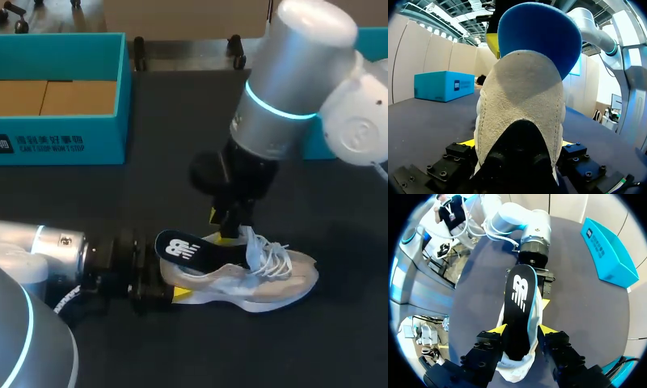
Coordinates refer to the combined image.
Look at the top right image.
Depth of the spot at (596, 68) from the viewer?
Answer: Approximately 2.1 metres
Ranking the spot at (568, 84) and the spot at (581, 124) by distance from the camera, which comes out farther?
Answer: The spot at (568, 84)
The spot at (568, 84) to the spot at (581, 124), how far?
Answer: Approximately 2.0 metres
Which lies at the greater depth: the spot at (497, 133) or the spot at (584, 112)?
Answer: The spot at (584, 112)
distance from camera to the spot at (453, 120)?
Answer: Approximately 0.2 metres
